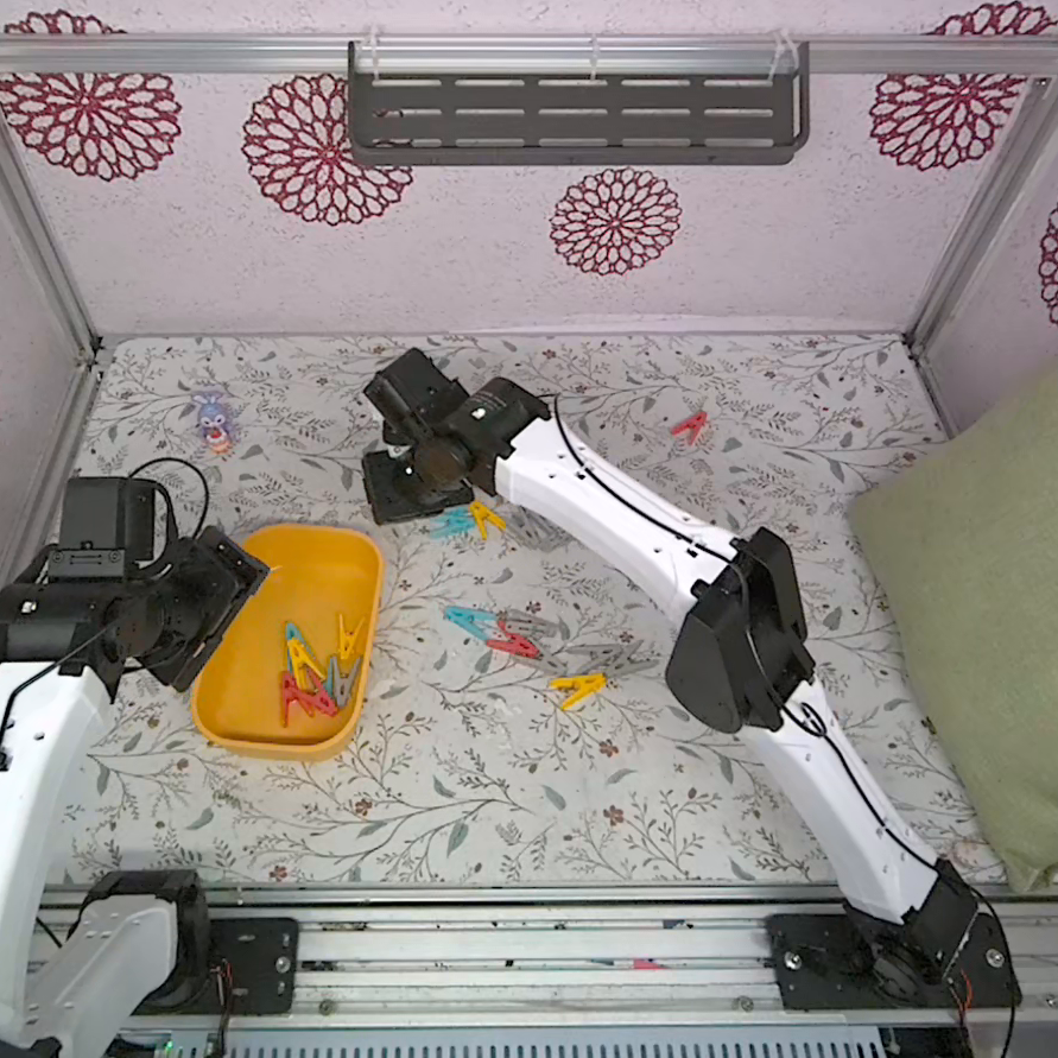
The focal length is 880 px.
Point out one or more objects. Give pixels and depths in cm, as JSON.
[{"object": "purple bunny figurine", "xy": [213, 424], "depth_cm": 109.9}]
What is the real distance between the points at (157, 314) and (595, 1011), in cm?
98.1
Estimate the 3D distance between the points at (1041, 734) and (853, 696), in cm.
19.0
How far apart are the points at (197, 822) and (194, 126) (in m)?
0.754
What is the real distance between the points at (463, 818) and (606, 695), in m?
0.191
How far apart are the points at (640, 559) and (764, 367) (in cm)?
68.6
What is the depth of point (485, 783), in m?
0.860
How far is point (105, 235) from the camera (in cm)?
114.9
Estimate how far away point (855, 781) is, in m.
0.637
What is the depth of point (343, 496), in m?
1.069
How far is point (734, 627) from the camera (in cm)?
56.9
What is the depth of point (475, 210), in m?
1.134
